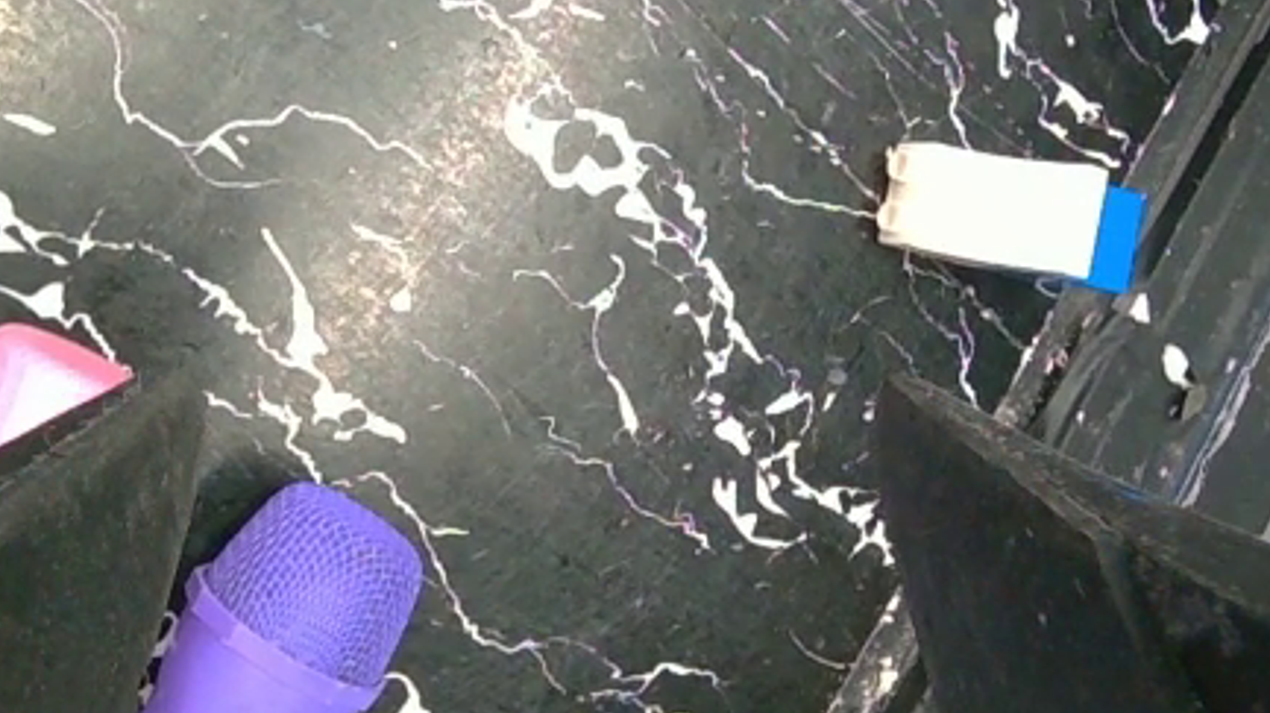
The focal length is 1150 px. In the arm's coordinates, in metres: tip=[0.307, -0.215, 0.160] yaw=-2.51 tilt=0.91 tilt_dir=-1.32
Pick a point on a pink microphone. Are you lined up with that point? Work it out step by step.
Pink microphone: at (27, 377)
Spot straight below the gripper: (281, 309)
Error right in the picture ~ -0.057 m
Error up in the picture ~ -0.008 m
Picture right, in the arm's axes = (cos(yaw), sin(yaw)) = (cos(-2.51), sin(-2.51)) = (-0.807, -0.590)
Picture up, in the arm's axes = (-sin(yaw), cos(yaw)) = (0.590, -0.807)
Move = error right * picture right + error up * picture up = -0.057 * (-0.807, -0.590) + (-0.008) * (0.590, -0.807) = (0.041, 0.040) m
Target = tip + move = (0.307, -0.215) + (0.041, 0.040) = (0.348, -0.175) m
Distance to move = sqrt(0.041**2 + 0.040**2) = 0.057 m
Lined up (within 0.02 m)? 0.057 >= 0.02, so no
